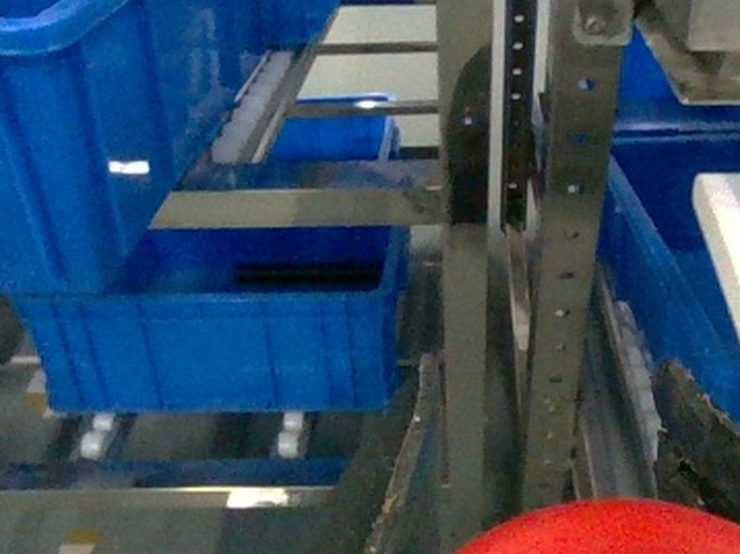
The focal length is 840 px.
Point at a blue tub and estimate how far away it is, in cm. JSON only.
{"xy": [317, 300], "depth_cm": 90.9}
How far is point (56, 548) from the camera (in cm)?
116.4
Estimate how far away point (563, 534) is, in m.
0.067
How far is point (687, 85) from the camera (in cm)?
48.4
